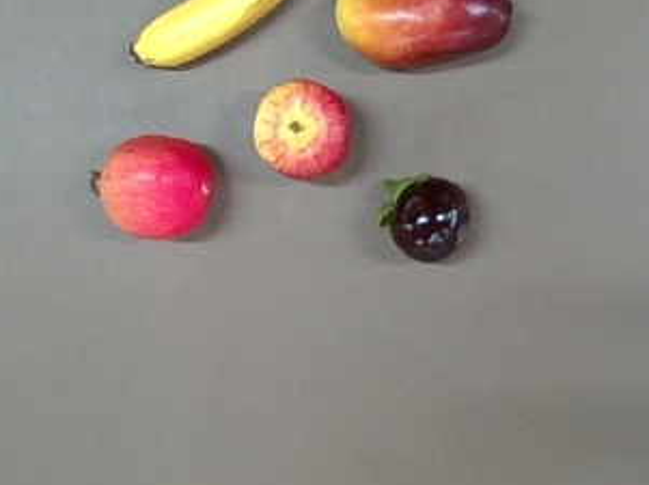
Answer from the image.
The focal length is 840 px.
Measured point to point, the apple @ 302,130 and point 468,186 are 13.9 cm apart.
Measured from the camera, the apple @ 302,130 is 57.6 cm away.
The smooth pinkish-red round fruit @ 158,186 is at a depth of 58.5 cm.
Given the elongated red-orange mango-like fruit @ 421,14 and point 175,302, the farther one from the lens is point 175,302.
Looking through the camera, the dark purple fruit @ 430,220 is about 58.2 cm away.
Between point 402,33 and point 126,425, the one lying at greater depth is point 126,425.
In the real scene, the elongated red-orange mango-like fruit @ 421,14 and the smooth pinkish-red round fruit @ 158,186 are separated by 21.4 cm, point to point.
